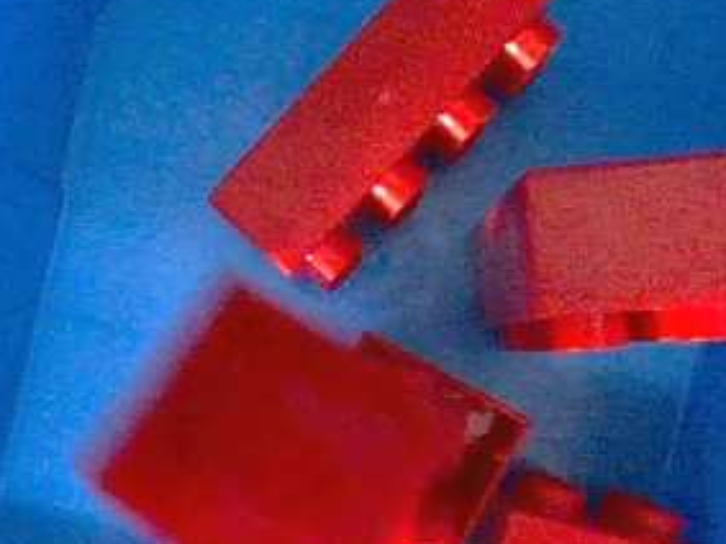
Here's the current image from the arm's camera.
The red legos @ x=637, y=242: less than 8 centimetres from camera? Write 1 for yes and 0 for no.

0

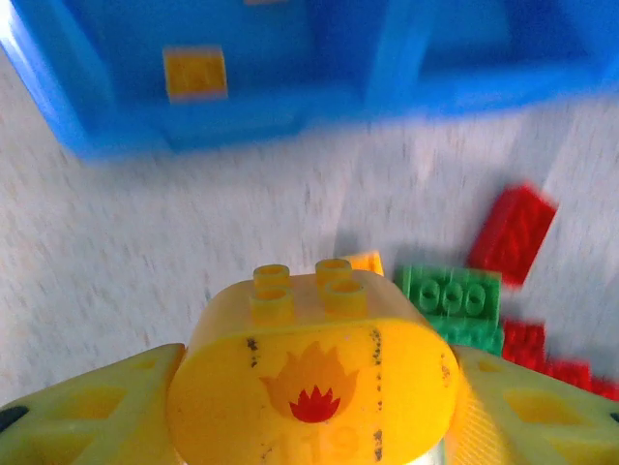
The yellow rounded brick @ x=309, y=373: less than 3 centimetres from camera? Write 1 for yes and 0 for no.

0

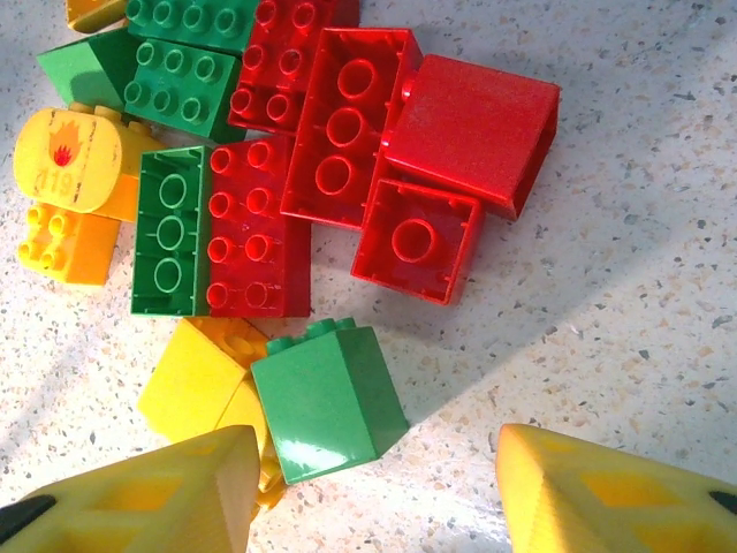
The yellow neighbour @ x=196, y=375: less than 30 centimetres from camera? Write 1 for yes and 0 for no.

1

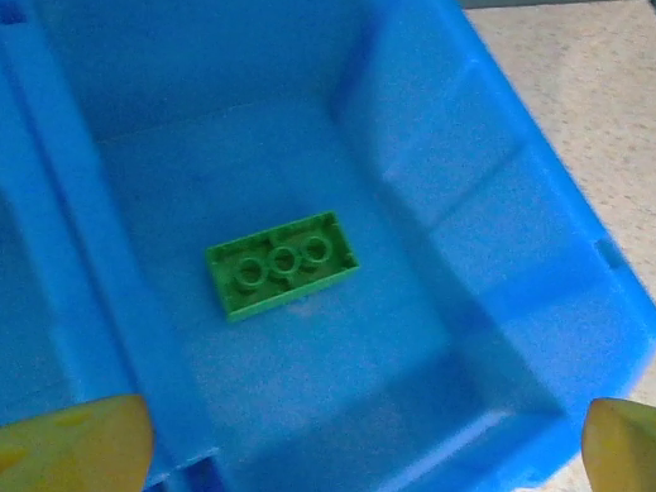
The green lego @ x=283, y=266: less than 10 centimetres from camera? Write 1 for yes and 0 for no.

0

